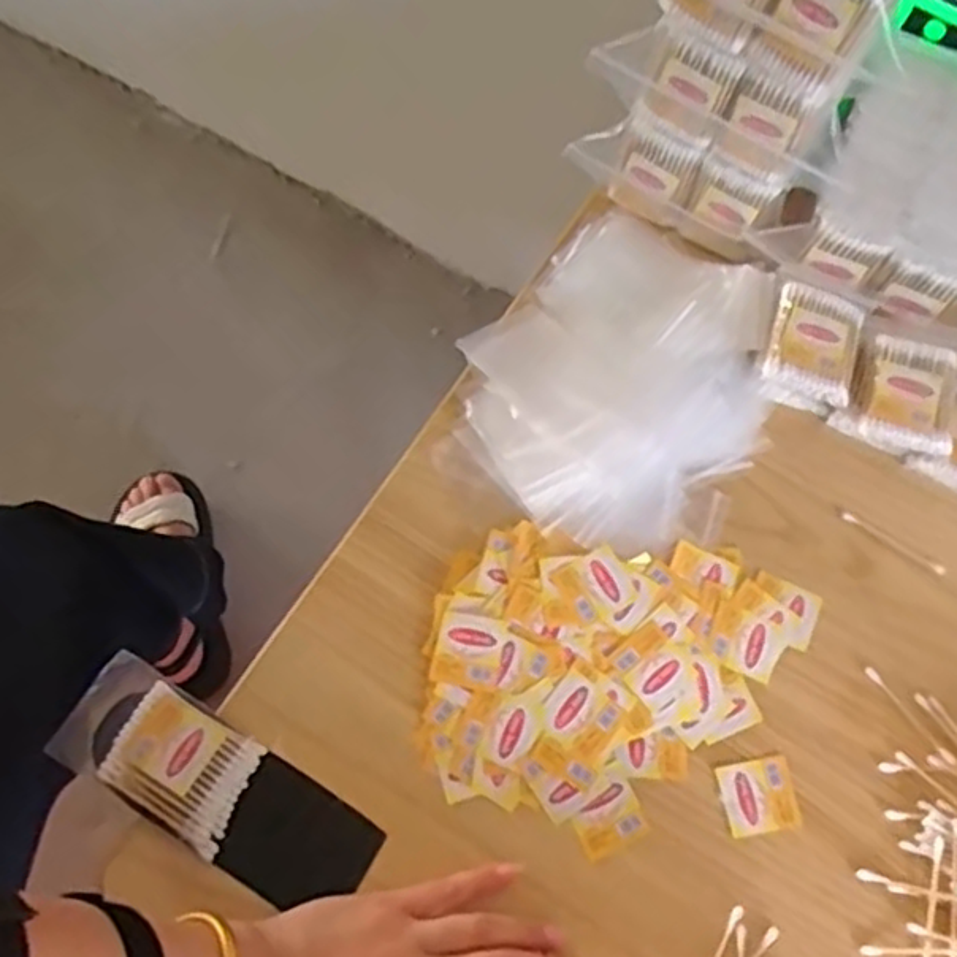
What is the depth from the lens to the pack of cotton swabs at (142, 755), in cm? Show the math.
Edge pixels: (82, 699), (236, 803)
Actual size parallel to the image plane ≈ 10.4 cm
Size in pixels = √((236 - 82)² + (803 - 699)²) = 186 px
Focal length ≈ 910 px
Distance = focal length · actual size / size in pixels = 910 · 10.4 / 186 = 50.9 cm
